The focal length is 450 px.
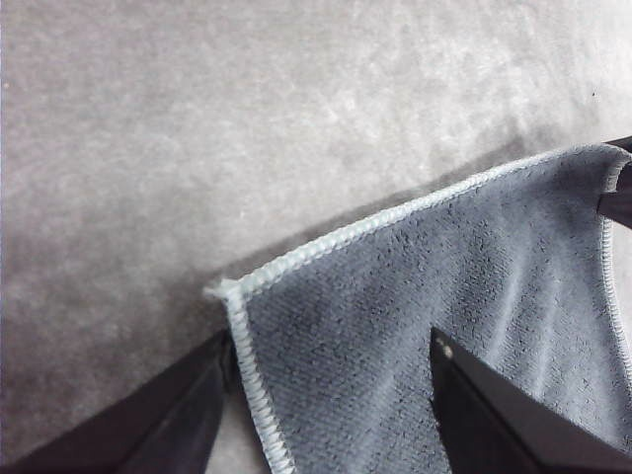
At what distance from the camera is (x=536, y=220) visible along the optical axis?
24.6cm

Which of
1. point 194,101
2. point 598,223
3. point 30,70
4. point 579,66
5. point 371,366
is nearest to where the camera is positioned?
point 30,70

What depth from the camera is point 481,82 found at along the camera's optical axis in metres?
0.236

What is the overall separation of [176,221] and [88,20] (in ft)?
0.185

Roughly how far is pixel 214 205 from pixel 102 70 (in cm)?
4.5

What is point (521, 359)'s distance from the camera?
0.223m

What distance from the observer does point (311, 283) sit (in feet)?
0.482

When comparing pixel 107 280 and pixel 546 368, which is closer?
pixel 107 280

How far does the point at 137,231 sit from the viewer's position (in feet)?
0.386

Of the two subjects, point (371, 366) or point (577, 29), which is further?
point (577, 29)

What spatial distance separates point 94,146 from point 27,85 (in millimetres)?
19

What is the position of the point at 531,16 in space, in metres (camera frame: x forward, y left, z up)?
(0.286, -0.129, 0.140)

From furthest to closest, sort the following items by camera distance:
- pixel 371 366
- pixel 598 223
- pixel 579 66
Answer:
pixel 579 66 > pixel 598 223 > pixel 371 366

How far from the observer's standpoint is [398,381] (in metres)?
0.169

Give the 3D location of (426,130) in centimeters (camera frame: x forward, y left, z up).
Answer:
(20.2, -4.4, 4.7)

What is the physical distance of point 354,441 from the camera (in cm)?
15.1

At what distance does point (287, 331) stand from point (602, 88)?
34.2 centimetres

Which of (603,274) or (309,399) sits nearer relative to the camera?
(309,399)

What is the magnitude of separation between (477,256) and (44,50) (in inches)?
7.01

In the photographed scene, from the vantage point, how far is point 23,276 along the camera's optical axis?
101 millimetres

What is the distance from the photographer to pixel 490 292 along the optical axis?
0.211 m

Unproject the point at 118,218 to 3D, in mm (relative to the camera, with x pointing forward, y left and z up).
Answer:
(115, 54, 4)
